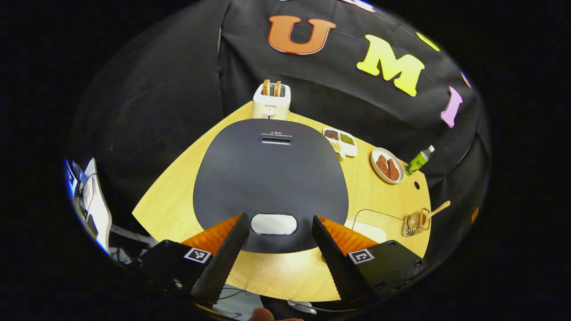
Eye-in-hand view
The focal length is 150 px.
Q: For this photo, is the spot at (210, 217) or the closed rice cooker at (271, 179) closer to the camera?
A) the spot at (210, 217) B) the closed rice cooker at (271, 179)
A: A) the spot at (210, 217)
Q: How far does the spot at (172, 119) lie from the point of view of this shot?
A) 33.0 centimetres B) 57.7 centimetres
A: B) 57.7 centimetres
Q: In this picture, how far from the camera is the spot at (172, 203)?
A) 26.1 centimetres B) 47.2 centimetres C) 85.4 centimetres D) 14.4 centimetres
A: A) 26.1 centimetres
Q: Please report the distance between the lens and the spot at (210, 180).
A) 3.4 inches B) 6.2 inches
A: B) 6.2 inches
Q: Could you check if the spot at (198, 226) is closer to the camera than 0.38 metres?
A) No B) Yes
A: B) Yes
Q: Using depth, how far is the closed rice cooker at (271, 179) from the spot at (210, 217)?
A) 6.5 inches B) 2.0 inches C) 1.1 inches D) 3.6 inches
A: D) 3.6 inches
